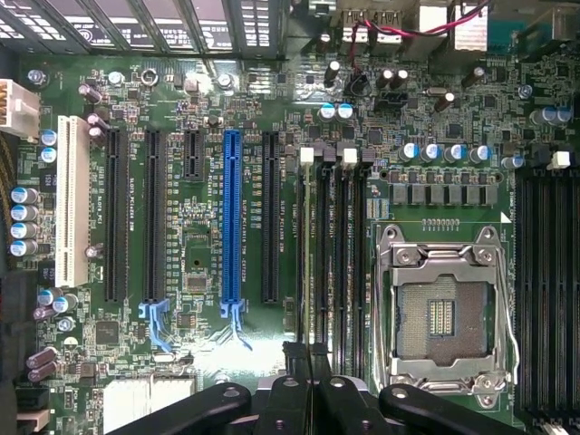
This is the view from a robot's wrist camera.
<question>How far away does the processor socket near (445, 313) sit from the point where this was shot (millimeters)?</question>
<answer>199 mm.</answer>
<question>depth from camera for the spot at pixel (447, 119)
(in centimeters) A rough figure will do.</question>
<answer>20 cm.</answer>
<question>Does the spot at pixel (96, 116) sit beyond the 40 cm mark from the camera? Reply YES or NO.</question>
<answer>NO.</answer>
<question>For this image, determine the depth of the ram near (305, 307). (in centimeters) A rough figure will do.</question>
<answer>19 cm.</answer>
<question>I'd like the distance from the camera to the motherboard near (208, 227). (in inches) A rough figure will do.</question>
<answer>8 in.</answer>
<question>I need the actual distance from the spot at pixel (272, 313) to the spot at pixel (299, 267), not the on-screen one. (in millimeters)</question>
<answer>29 mm.</answer>
